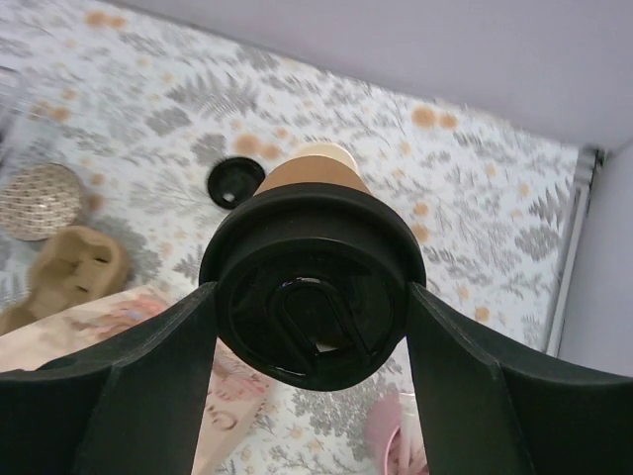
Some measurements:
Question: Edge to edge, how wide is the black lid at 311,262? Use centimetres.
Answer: Maybe 7.6 centimetres.

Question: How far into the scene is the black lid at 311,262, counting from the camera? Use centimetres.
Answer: Somewhere near 13.3 centimetres.

